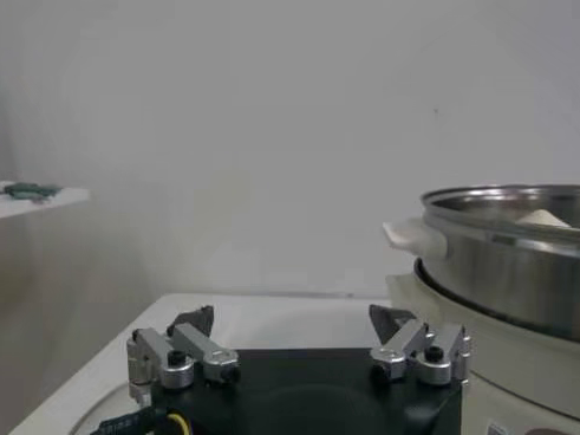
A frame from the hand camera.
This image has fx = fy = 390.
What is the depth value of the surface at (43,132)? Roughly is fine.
71 cm
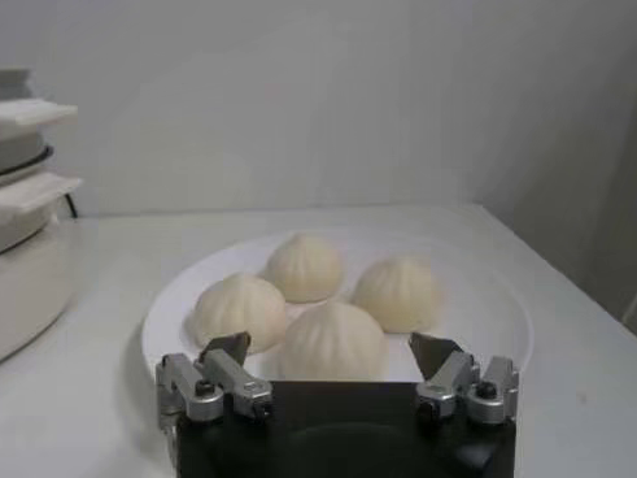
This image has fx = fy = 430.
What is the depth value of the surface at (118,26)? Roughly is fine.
57 cm
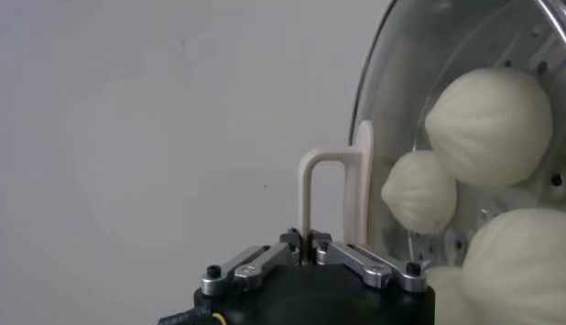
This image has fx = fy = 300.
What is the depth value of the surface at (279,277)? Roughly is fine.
16 cm
